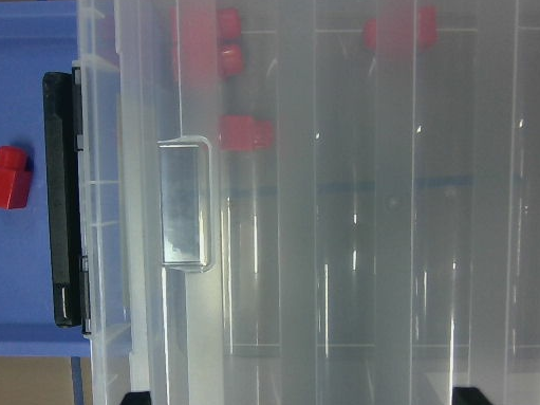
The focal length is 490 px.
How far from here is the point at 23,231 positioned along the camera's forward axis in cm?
48.3

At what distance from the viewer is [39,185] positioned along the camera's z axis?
1.577ft

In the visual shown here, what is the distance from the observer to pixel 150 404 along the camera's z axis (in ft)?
0.467

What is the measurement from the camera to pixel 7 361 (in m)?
0.490

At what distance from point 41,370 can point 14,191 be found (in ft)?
0.608

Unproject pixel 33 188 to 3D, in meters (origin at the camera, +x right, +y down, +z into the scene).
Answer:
(-0.234, -0.014, 0.481)

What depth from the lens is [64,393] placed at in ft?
1.615

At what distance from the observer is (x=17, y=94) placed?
0.476m

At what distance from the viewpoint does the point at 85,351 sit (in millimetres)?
468

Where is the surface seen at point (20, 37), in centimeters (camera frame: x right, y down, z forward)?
(-23.8, -15.7, 47.0)

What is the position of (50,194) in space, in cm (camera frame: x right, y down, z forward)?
(-15.1, -0.6, 33.4)

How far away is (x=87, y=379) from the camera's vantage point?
492 millimetres

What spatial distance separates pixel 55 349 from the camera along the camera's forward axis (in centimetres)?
47.0
